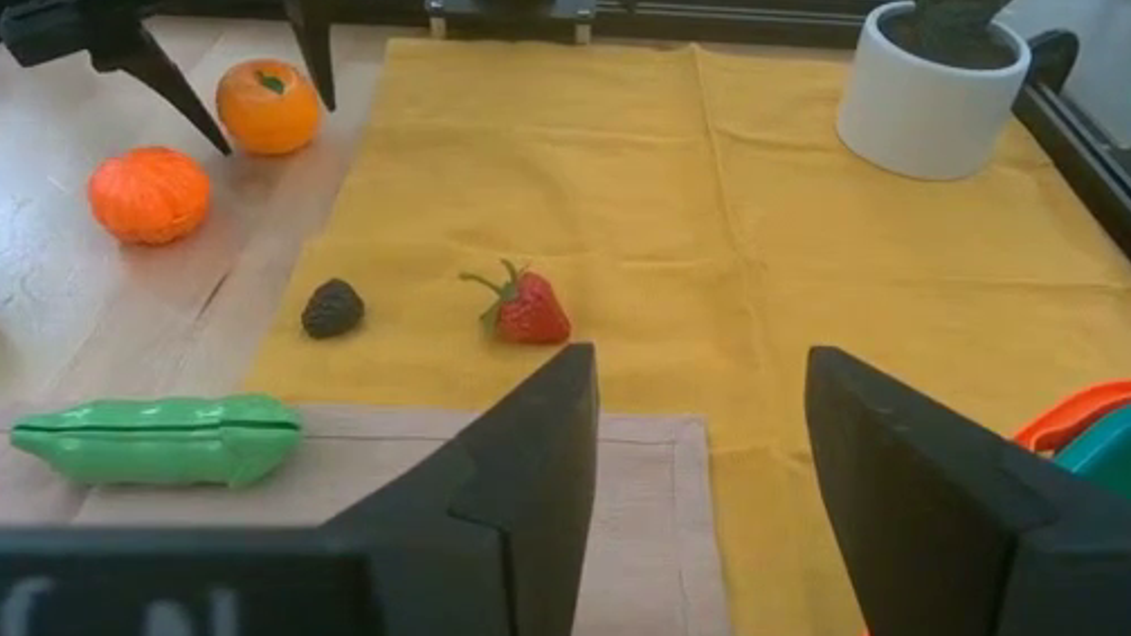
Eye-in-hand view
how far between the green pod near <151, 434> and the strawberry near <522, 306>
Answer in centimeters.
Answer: 14.5cm
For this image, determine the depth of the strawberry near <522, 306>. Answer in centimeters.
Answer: 32.1cm
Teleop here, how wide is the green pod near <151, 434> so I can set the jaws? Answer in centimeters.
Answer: 2.9cm
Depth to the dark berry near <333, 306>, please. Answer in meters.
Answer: 0.323m
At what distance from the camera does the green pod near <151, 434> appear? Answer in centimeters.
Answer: 25.6cm
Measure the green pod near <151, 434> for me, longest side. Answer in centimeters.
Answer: 9.5cm
